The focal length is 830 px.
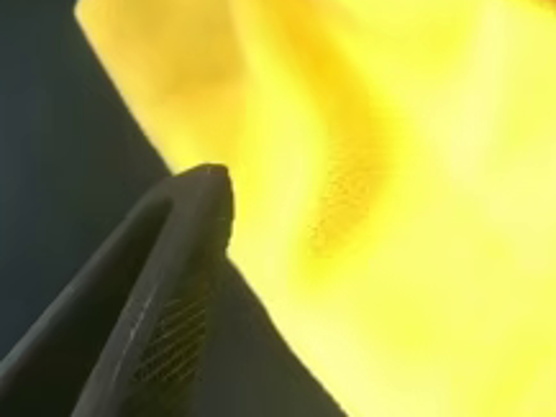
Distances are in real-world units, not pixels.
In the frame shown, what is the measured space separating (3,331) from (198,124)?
0.144 m

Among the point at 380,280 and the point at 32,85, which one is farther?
the point at 32,85

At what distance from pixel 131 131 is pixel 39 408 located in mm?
283

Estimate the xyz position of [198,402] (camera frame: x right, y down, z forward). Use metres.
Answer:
(-0.025, 0.066, 0.290)

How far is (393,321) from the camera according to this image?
21.7 centimetres

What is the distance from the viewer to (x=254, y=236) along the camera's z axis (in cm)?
26.8

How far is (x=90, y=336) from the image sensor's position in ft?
0.327

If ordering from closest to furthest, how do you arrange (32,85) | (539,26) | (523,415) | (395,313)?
(523,415), (539,26), (395,313), (32,85)

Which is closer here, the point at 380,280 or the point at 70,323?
the point at 70,323

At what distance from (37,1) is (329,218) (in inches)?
10.97

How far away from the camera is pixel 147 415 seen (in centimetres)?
9.4

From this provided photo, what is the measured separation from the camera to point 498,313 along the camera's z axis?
19.8 centimetres

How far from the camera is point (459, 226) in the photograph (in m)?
0.225

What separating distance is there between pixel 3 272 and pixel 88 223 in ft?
0.190

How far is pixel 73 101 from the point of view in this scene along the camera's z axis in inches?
16.07

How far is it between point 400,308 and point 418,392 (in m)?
0.027

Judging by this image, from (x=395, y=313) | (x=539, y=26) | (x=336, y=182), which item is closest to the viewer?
(x=539, y=26)

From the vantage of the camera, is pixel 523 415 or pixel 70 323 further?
pixel 523 415

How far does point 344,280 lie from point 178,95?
0.116m

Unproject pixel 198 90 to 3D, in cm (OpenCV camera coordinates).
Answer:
(-2.7, -4.2, 31.5)

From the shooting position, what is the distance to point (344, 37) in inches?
10.10

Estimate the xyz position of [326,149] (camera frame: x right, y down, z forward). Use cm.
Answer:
(1.5, -1.8, 25.3)

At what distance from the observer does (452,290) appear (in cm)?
21.3
